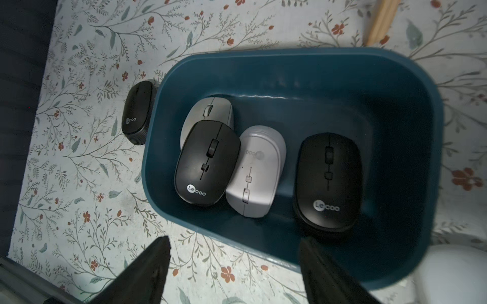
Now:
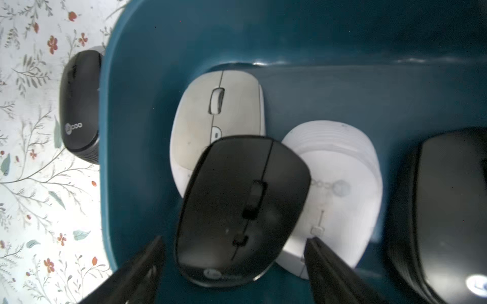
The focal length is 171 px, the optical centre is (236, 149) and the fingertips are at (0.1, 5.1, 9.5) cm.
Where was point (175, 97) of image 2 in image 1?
[188, 108]
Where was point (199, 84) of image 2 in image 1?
[201, 102]
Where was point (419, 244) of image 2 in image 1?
[296, 186]
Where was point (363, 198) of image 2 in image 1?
[270, 161]
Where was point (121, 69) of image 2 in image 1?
[166, 92]
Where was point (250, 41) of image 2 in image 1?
[228, 84]
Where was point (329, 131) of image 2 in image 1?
[259, 129]
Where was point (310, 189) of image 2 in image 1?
[245, 155]
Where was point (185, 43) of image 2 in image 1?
[196, 83]
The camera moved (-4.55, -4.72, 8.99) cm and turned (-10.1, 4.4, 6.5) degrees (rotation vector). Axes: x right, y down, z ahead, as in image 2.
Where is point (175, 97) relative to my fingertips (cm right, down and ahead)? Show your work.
Same point in image 1: (188, 108)
Lens distortion: small, but non-square pixels can throw off triangulation
Depth ≈ 11.3 cm
Right of the camera ≈ -4.0 cm
Down from the camera ≈ -3.2 cm
From the fingertips = (right, down, depth) - fingertips = (-4.0, -3.2, 11.3) - (0.1, 5.1, 9.5) = (-4.1, -8.3, 1.8) cm
Between the fingers? no
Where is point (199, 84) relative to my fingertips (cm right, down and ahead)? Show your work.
Same point in image 1: (201, 102)
Lens distortion: small
Corrected for the turn = (201, 102) rotated by (10.1, -4.4, -6.5) degrees = (177, 72)
Shift in x = 177 - 199 = -22 px
Pixels from centre = 177 - 236 = -59 px
Depth = (focal length · move right - pixels from centre · move ahead) / shift = (171 · (-4.55) - (-59) · 8.99) / (-22) = (-778.05 - (-530.41)) / (-22) = -247.64 / (-22) = 11.3 cm
Right of the camera ≈ -2.4 cm
Down from the camera ≈ -4.0 cm
From the fingertips = (right, down, depth) - fingertips = (-2.4, -4.0, 11.3) - (0.1, 5.1, 9.5) = (-2.5, -9.1, 1.8) cm
Between the fingers? no
